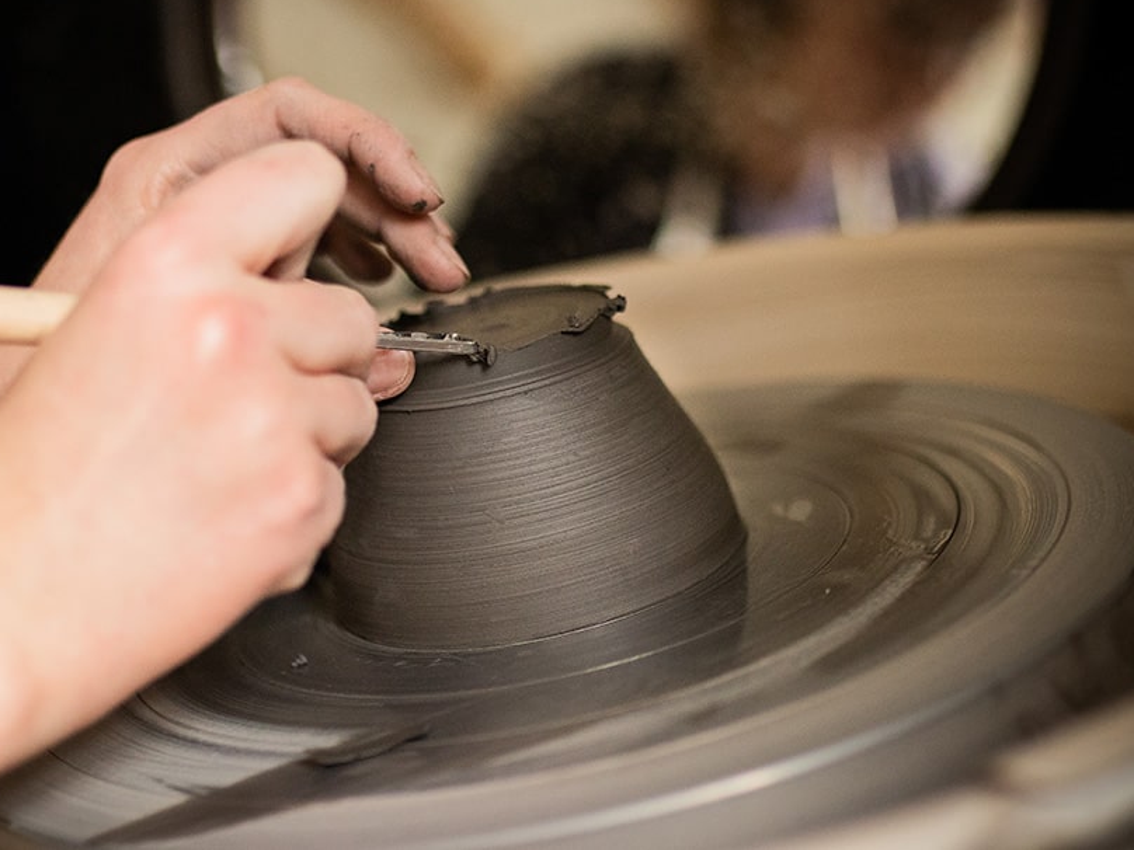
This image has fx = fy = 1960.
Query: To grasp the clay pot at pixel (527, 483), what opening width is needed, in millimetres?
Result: Approximately 110 millimetres.
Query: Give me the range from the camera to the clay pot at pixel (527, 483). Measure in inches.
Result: Approximately 21 inches.
